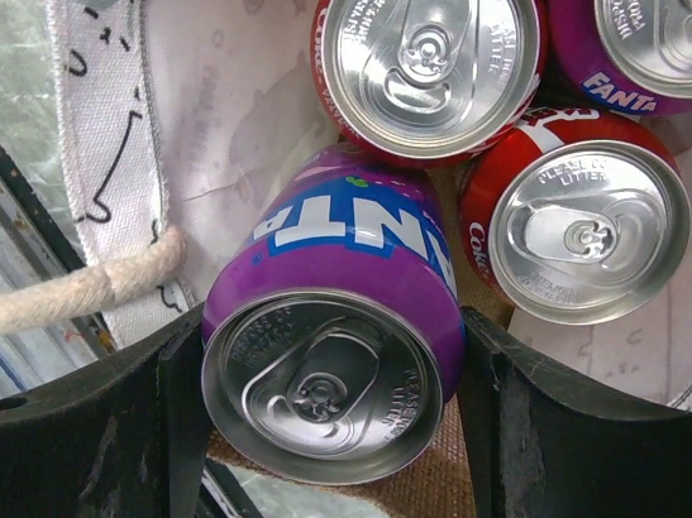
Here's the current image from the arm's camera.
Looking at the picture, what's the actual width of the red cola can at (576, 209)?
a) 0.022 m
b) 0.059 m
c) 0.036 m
b)
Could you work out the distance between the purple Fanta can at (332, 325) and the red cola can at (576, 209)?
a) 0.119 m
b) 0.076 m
b)
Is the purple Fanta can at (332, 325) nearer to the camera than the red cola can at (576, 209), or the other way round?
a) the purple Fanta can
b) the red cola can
a)
